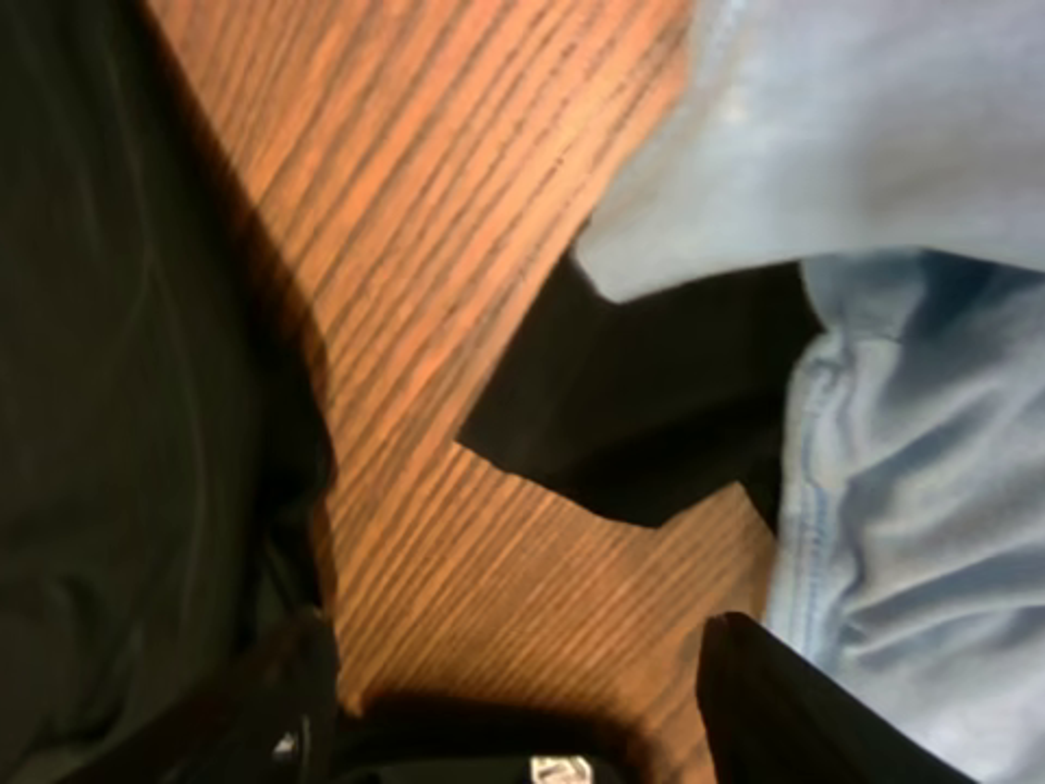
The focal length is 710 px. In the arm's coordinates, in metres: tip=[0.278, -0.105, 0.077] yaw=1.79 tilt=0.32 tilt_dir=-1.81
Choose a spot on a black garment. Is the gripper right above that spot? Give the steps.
Black garment: at (645, 414)
Going straight down, the gripper lands at: (609, 452)
Offset right in the image ≈ 0.007 m
Offset up in the image ≈ 0.010 m
Image right, in the arm's axes = (cos(yaw), sin(yaw)) = (cos(1.79), sin(1.79)) = (-0.217, 0.976)
Image up, in the arm's axes = (-sin(yaw), cos(yaw)) = (-0.976, -0.217)
Move = offset right × image right + offset up × image up = 0.007 × (-0.217, 0.976) + 0.010 × (-0.976, -0.217) = (-0.011, 0.005) m
New position = tip + move = (0.278, -0.105) + (-0.011, 0.005) = (0.267, -0.100) m
Distance to move = √((-0.011)² + 0.005²) = 0.012 m
Lined up (within 0.02 m)? 0.012 < 0.02, so yes
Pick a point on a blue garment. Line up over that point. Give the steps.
Blue garment: at (1002, 436)
Going straight down, the gripper lands at: (609, 452)
Offset right in the image ≈ 0.073 m
Offset up in the image ≈ 0.018 m
Image right, in the arm's axes = (cos(yaw), sin(yaw)) = (cos(1.79), sin(1.79)) = (-0.217, 0.976)
Image up, in the arm's axes = (-sin(yaw), cos(yaw)) = (-0.976, -0.217)
Move = offset right × image right + offset up × image up = 0.073 × (-0.217, 0.976) + 0.018 × (-0.976, -0.217) = (-0.033, 0.067) m
New position = tip + move = (0.278, -0.105) + (-0.033, 0.067) = (0.245, -0.038) m
Distance to move = √((-0.033)² + 0.067²) = 0.075 m
Already lined up (within 0.02 m)? 0.075 ≥ 0.02, so no
